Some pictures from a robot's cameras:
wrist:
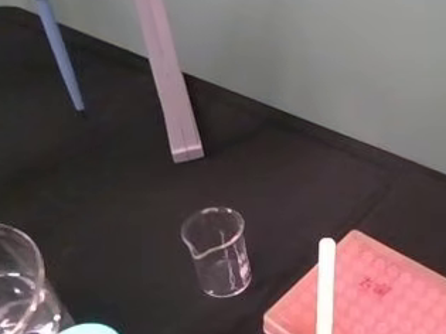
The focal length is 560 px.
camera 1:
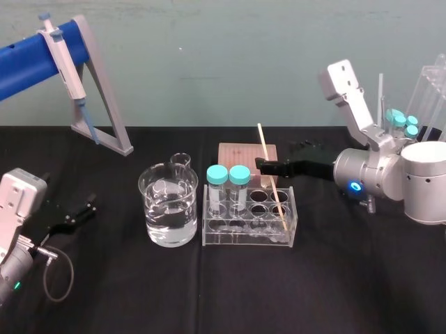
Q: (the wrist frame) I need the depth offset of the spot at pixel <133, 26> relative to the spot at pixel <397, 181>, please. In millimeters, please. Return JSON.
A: {"result_mm": 721}
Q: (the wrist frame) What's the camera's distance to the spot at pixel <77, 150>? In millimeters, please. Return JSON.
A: {"result_mm": 533}
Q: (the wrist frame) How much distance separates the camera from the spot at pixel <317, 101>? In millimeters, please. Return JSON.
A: {"result_mm": 903}
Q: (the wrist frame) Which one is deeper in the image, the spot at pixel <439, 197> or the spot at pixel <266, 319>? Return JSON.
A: {"result": "spot at pixel <439, 197>"}
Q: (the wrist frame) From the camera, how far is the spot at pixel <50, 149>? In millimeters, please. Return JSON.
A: {"result_mm": 541}
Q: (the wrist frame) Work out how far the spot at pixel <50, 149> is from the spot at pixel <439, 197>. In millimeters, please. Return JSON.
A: {"result_mm": 347}
